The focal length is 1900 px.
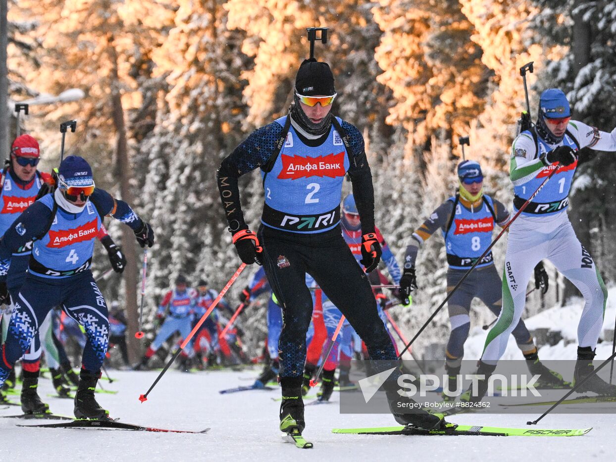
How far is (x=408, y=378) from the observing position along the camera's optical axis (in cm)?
1198

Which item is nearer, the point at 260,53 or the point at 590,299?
the point at 590,299

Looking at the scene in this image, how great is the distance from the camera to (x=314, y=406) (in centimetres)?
1805

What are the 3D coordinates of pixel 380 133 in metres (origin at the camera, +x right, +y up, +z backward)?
(2.46, 3.28, -64.18)

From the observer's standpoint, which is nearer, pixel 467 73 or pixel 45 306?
pixel 45 306

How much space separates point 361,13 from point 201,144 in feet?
36.3

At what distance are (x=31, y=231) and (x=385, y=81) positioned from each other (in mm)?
42045

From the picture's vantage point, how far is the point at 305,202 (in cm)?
1126

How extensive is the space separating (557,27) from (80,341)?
11589mm

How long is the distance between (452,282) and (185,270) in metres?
53.3

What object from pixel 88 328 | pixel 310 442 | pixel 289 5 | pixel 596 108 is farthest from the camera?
pixel 289 5

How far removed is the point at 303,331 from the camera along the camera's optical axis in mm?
11195

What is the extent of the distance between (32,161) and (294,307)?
6402 mm

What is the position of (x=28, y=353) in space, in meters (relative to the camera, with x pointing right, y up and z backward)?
(-2.28, -1.00, -15.47)

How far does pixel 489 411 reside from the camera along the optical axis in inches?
555

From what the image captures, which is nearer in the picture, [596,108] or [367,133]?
[596,108]

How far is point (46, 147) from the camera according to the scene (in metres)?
63.9

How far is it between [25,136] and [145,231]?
189 cm

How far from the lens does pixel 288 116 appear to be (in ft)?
36.9

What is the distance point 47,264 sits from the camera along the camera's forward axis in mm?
13820

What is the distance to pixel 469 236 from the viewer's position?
1795cm

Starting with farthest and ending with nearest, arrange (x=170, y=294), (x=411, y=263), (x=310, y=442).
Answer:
(x=170, y=294), (x=411, y=263), (x=310, y=442)

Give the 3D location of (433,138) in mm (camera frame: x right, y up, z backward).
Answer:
(3510, 2575, -53019)
